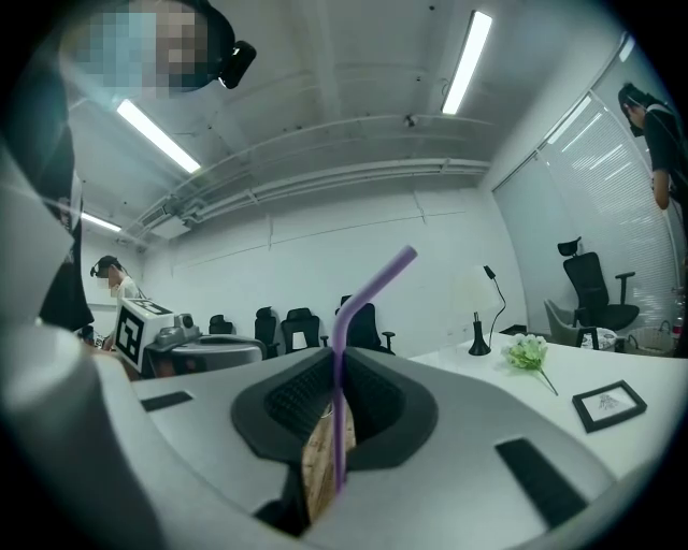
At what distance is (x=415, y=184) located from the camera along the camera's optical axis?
8.340ft

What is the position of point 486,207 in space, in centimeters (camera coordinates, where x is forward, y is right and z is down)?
(231.2, 259.8, -115.2)

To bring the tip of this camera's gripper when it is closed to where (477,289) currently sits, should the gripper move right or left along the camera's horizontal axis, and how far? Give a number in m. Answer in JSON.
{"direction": "right", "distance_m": 0.512}

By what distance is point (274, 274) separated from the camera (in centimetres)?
237.9

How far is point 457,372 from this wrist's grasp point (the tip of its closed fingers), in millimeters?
634

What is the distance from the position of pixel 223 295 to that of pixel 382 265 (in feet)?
8.708

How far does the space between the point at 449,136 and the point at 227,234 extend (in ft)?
14.099

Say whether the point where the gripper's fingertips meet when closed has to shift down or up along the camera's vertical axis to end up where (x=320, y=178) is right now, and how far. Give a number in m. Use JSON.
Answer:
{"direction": "up", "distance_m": 1.342}

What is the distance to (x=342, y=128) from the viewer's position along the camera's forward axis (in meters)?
2.090

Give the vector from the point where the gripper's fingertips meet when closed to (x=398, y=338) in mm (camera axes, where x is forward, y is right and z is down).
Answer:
(1970, 743, 888)

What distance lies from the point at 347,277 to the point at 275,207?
1.778 m

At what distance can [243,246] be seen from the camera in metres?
2.527

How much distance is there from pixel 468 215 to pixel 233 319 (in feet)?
14.151

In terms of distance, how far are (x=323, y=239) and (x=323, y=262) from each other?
37.4cm

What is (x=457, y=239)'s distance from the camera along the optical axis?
7.474ft

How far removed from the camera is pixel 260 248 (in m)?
2.490

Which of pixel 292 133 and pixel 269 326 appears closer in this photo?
pixel 292 133

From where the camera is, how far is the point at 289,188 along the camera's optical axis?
2127 millimetres

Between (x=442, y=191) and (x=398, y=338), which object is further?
(x=442, y=191)

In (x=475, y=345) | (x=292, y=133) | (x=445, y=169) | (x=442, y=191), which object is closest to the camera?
(x=475, y=345)

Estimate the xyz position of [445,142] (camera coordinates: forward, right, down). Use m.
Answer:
(2.321, 1.924, -2.451)

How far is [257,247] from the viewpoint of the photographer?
2.498m

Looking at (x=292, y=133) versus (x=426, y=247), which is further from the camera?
(x=426, y=247)

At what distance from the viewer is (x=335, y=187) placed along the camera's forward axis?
2627 mm

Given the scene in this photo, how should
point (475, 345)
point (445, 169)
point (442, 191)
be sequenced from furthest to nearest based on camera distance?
point (442, 191) > point (445, 169) > point (475, 345)

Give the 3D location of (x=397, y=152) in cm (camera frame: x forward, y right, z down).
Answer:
(243.2, 92.9, -210.3)

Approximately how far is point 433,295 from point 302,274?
6.337ft
